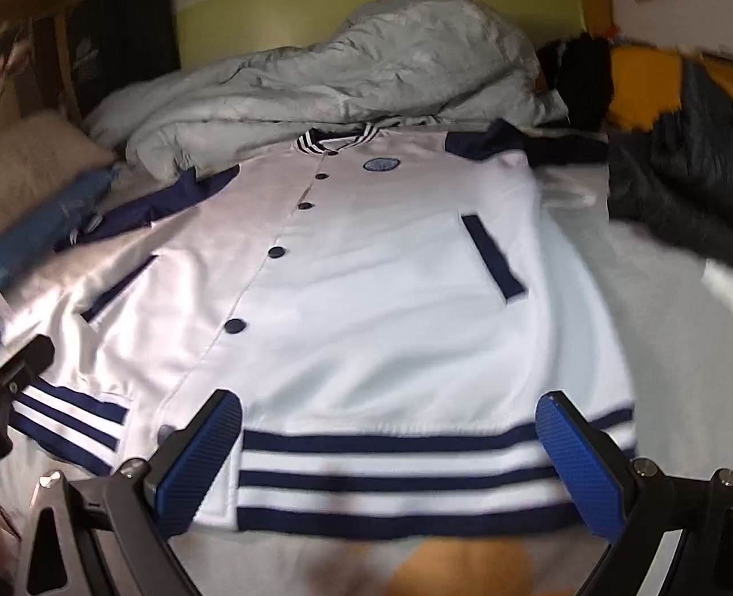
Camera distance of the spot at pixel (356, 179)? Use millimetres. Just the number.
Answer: 489
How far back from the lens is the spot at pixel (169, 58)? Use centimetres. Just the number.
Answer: 84.2
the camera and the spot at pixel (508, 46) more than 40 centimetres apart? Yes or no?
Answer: yes
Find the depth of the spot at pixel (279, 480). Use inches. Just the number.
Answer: 6.2
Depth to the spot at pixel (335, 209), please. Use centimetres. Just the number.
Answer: 40.9
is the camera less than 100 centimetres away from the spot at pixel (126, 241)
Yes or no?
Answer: yes
